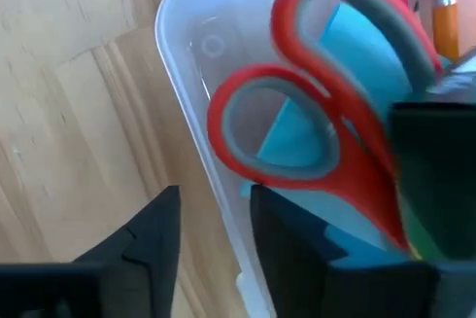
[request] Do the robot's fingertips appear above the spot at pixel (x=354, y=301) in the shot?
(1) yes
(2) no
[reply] (1) yes
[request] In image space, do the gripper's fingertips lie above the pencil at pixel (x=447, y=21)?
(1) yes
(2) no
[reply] (2) no
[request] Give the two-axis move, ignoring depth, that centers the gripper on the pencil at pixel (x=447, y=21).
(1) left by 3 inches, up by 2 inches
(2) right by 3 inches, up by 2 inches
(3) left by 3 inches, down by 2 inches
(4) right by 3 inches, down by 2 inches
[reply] (2) right by 3 inches, up by 2 inches
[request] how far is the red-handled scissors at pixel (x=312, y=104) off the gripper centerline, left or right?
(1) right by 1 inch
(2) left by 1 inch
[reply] (1) right by 1 inch
